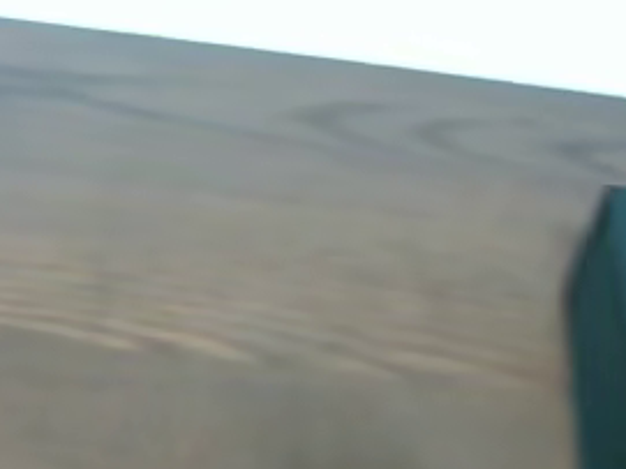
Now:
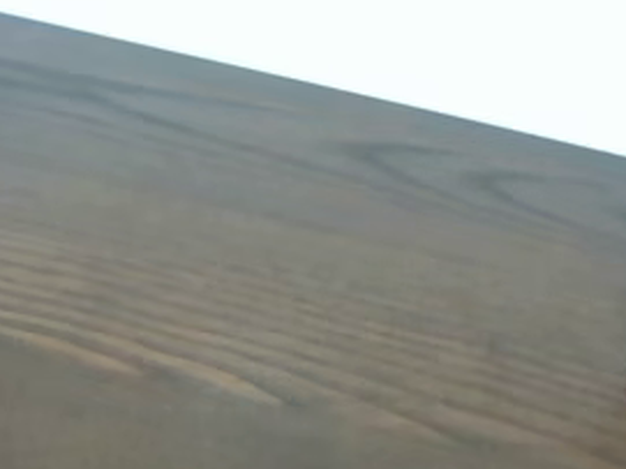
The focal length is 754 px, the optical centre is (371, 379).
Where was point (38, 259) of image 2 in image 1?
[47, 259]
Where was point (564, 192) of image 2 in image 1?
[503, 134]
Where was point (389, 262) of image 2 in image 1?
[345, 223]
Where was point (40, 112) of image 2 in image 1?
[24, 114]
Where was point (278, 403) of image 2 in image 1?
[260, 362]
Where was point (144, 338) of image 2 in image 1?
[145, 318]
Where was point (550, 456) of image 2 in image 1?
[486, 382]
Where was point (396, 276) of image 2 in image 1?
[352, 236]
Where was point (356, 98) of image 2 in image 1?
[308, 59]
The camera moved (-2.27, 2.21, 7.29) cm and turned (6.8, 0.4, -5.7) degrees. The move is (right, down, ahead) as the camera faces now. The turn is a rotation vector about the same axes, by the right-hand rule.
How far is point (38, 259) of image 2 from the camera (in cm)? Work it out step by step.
Match in image 1: (47, 259)
Lens distortion: small
With the camera's turn undone = (47, 259) rotated by (-6.8, -0.4, 5.7) degrees = (54, 318)
Shift in y = 318 - 259 = 59 px
Pixels from centre = 318 - 379 = -61 px
Depth = (focal length * move down - pixels from centre * move ahead) / shift = (754 * 2.21 - (-61) * 7.29) / 59 = (1666.34 - (-444.69)) / 59 = 2111.03 / 59 = 35.8 cm
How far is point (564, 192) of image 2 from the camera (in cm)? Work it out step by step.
Match in image 1: (503, 134)
Lens distortion: small
With the camera's turn undone = (503, 134) rotated by (-6.8, -0.4, 5.7) degrees = (512, 243)
Shift in x = 512 - 564 = -52 px
Pixels from centre = 512 - 371 = 141 px
Depth = (focal length * move right - pixels from centre * move ahead) / shift = (754 * (-2.27) - 141 * 7.29) / (-52) = (-1711.58 - 1027.89) / (-52) = -2739.47 / (-52) = 52.7 cm
